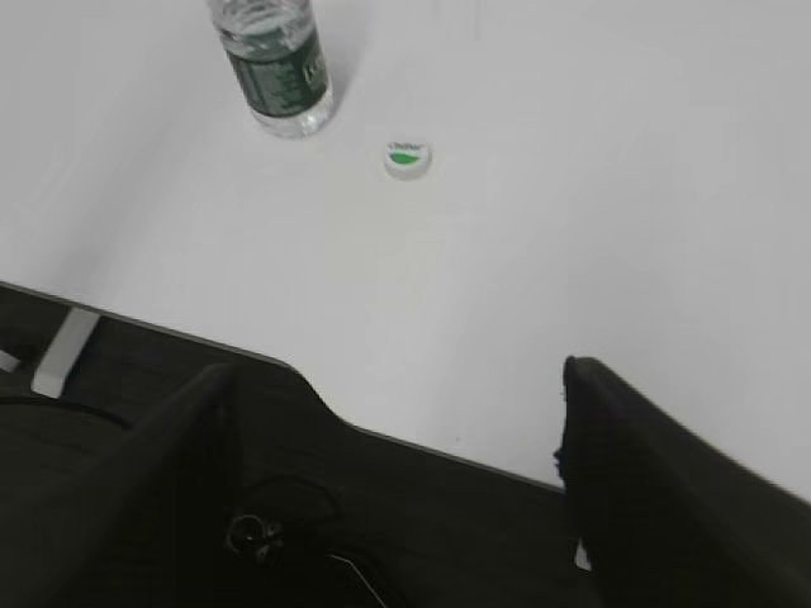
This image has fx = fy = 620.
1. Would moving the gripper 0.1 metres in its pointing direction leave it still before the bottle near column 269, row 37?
Yep
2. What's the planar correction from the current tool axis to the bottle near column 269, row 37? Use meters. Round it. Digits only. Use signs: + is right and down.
-0.07, -0.05
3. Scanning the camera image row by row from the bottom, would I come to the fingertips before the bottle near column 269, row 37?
Yep
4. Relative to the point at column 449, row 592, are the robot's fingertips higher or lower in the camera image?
Higher
